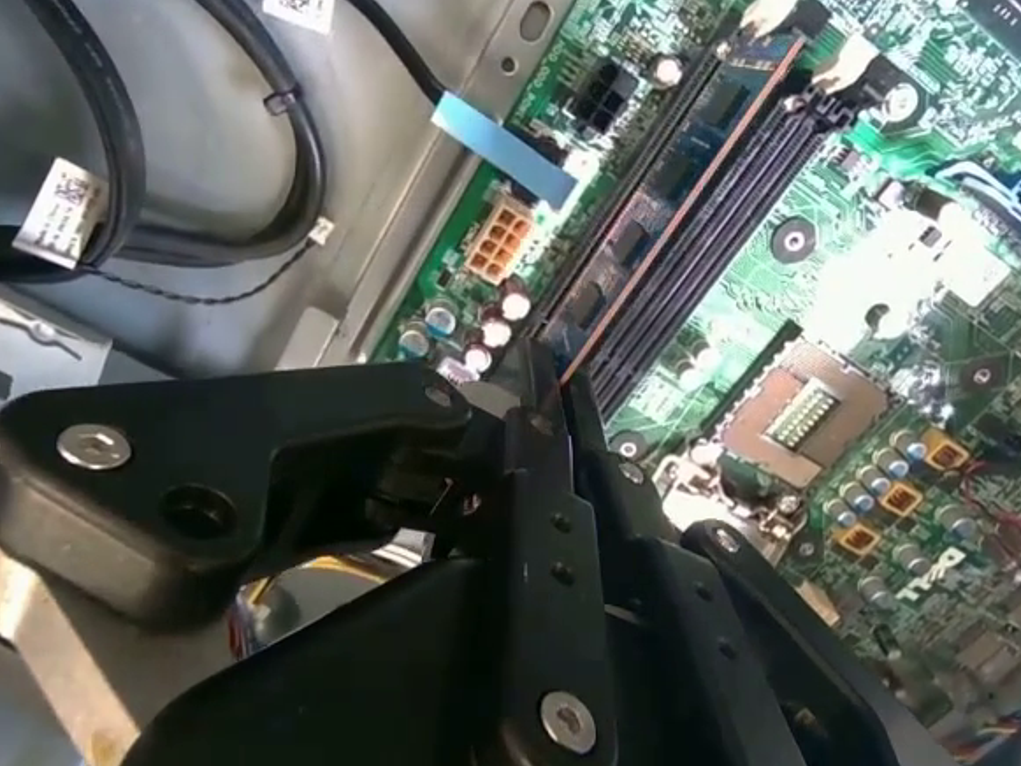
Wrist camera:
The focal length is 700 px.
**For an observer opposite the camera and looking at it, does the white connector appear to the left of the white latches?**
no

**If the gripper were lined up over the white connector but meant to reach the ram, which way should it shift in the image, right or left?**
right

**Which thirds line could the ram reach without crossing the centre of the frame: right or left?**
right

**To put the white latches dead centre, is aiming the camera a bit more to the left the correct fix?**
no

